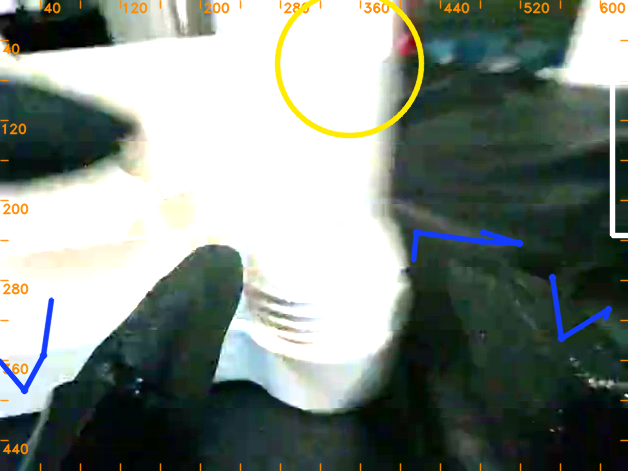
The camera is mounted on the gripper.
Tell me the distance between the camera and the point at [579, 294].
About 206 millimetres from the camera.
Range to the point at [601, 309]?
196 millimetres from the camera.
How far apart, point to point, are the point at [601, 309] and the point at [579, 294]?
It's about 12 millimetres.
